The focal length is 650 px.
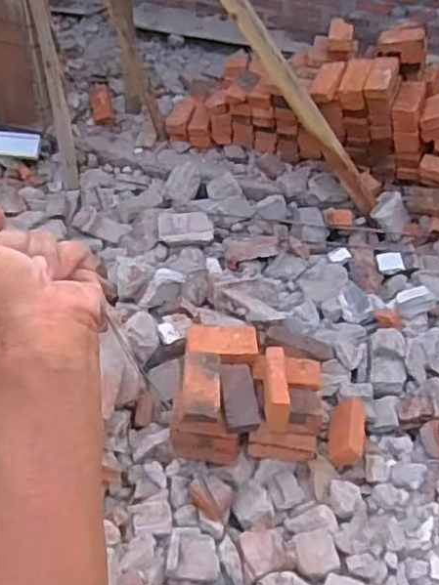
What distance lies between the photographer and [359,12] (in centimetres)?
248.7

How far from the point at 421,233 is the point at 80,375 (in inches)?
72.14

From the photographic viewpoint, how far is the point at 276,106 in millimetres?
2099

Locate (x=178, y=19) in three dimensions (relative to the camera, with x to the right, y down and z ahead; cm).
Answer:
(-16.7, -111.6, 259.5)

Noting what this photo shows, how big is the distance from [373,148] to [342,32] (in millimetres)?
369

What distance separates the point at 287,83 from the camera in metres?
1.824

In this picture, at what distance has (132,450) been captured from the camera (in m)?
1.561

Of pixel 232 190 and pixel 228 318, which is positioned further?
pixel 232 190

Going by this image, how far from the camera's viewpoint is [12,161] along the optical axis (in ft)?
7.477

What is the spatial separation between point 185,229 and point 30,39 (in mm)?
783

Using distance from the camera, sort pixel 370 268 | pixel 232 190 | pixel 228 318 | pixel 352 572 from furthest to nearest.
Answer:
pixel 232 190 > pixel 370 268 > pixel 228 318 > pixel 352 572

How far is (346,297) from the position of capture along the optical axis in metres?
1.854

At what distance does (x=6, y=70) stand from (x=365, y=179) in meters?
1.250

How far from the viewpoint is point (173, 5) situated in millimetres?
2705

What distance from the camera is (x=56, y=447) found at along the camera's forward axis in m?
0.328

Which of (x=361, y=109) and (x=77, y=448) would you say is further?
(x=361, y=109)

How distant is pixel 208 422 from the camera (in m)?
1.360

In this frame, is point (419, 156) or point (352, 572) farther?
point (419, 156)

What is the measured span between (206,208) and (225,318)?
0.578 meters

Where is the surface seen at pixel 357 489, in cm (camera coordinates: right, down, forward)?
(30.6, 43.7, 149.4)

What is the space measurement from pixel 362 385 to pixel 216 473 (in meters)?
0.418

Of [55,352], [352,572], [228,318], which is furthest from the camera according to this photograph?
[228,318]

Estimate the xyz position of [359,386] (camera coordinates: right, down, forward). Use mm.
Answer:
(344, 230, 1639)
